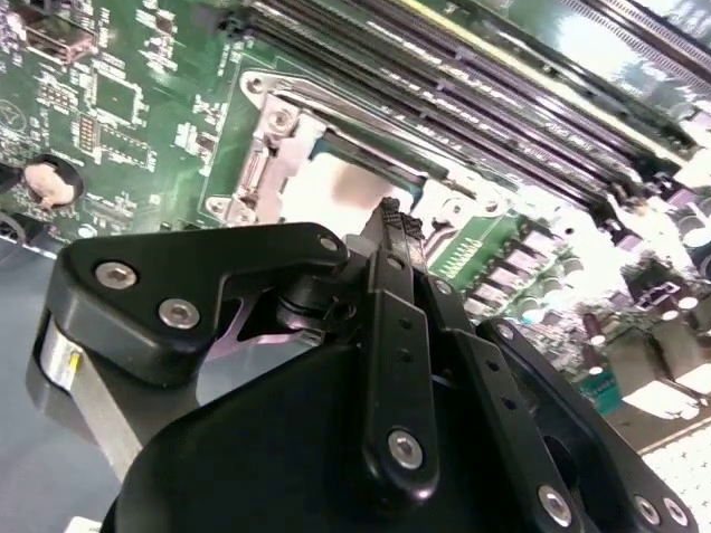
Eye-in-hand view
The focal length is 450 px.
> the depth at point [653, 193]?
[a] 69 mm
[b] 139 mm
b
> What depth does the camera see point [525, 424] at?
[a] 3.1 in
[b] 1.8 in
a
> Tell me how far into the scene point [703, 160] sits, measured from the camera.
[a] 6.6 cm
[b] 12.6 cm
b
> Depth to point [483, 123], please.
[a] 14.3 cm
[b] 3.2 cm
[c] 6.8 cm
a
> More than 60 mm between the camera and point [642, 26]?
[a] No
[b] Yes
b
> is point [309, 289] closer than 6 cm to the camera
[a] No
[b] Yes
a
